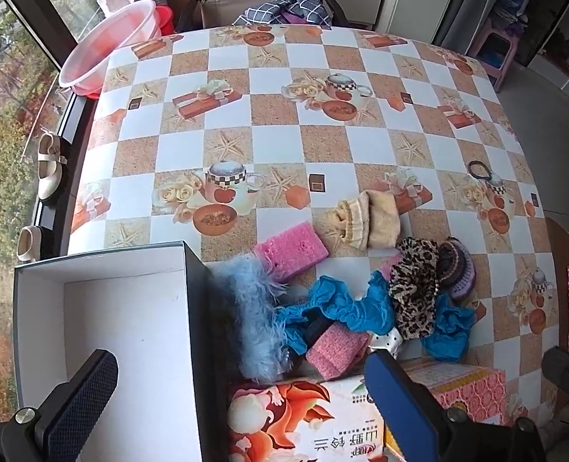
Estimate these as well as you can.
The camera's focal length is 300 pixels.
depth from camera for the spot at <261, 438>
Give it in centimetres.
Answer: ~21.3 cm
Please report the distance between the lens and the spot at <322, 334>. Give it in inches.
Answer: ~10.5 in
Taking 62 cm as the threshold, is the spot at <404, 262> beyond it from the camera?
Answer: No
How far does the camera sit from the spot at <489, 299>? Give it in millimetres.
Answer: ~336 mm
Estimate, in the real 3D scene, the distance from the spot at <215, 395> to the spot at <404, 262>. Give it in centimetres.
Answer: ~22.6 cm
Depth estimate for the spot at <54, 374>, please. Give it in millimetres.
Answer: ~239 mm
